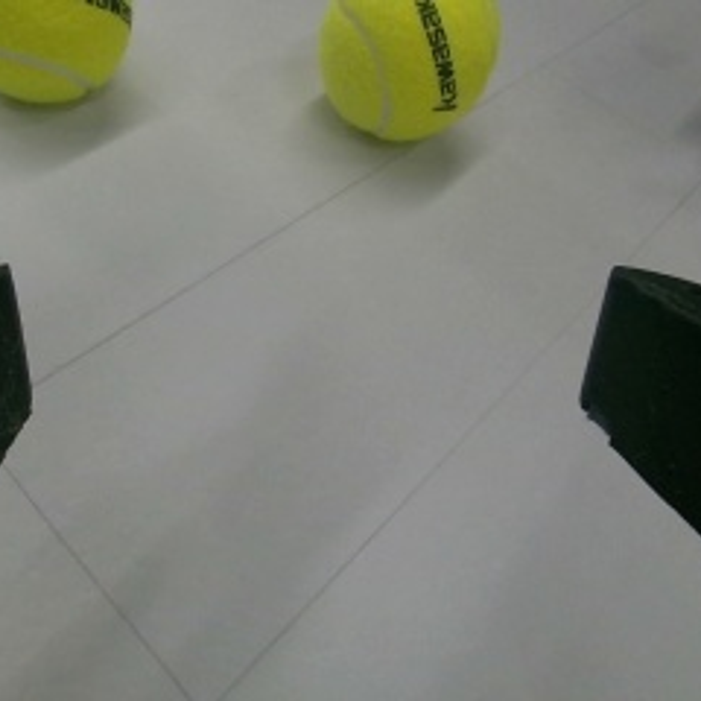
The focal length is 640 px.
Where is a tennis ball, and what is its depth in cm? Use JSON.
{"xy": [410, 51], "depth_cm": 21.1}
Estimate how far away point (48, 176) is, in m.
0.218
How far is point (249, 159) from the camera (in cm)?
23.9
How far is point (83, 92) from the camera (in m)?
0.226
